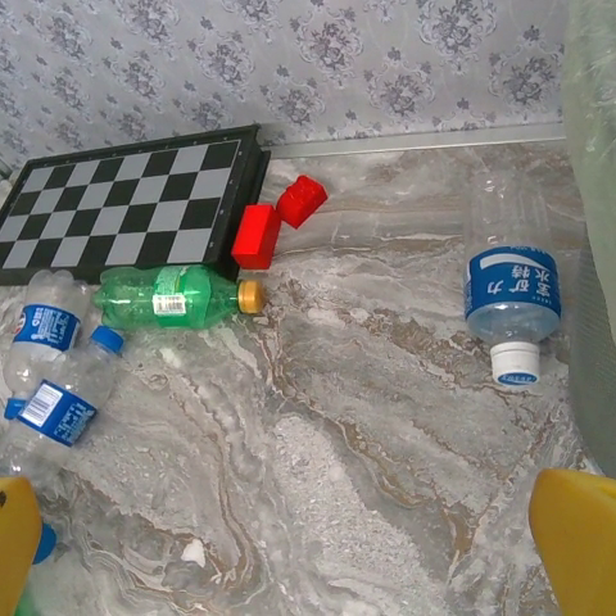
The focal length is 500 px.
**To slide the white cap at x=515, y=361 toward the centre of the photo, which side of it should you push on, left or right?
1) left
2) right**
2

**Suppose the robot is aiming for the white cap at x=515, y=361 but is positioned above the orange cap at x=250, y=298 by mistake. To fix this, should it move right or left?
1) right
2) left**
1

